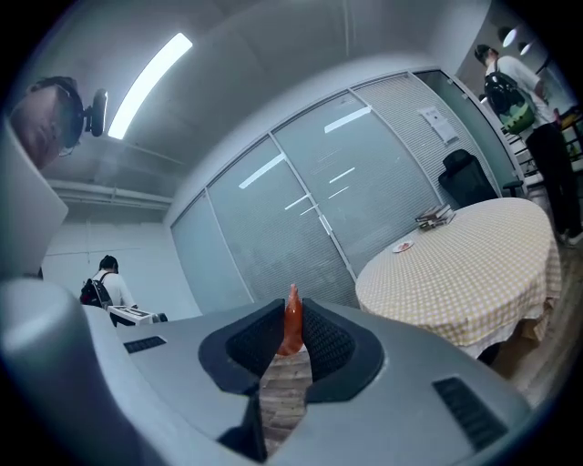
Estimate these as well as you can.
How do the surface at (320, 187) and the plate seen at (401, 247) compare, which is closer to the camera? the plate seen at (401, 247)
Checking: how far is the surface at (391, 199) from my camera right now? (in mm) ~1067 millimetres
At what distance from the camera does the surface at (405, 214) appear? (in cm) ~103.0 centimetres
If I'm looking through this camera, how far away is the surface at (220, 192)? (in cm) ~157.6 centimetres
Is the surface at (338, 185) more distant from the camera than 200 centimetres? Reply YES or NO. NO
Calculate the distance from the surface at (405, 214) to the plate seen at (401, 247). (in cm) ~47.2 centimetres
